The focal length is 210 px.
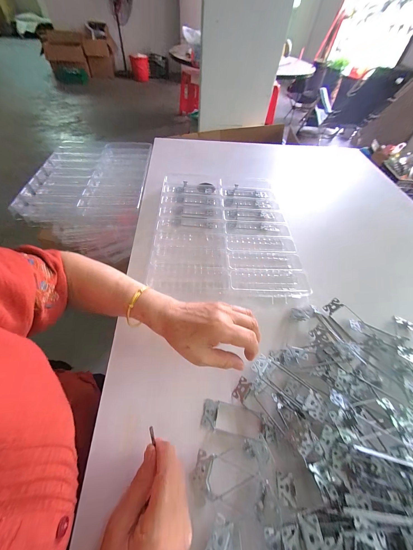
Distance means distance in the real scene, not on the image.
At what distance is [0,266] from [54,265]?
0.228 feet

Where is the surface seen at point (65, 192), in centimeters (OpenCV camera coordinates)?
(-42.4, -24.9, 61.7)

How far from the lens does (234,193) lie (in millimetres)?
645

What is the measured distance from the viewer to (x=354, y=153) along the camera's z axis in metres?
0.794

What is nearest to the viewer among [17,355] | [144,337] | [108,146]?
[17,355]

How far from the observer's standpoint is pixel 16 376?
19.4 centimetres

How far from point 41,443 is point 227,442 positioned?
0.224 metres

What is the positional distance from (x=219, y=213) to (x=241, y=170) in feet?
1.545

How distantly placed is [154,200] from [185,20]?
1993 millimetres

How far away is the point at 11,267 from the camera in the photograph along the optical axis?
0.808ft

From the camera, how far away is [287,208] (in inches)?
38.65

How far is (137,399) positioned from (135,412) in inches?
0.73

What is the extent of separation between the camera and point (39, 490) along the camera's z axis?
0.169 m

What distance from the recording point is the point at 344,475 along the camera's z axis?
0.247 meters

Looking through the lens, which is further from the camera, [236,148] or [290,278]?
[236,148]

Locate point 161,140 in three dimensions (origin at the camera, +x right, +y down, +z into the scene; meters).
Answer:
(-0.184, -0.543, 0.829)

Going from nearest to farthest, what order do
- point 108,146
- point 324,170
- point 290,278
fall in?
point 290,278 < point 108,146 < point 324,170

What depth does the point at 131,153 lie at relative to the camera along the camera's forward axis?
0.780m

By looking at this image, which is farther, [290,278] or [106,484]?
[290,278]

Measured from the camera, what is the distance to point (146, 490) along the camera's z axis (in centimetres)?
21.2

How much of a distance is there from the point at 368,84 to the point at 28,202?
2.306m

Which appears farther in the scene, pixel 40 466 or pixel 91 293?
pixel 91 293

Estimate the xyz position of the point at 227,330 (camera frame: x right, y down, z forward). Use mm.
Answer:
(27, 70, 255)
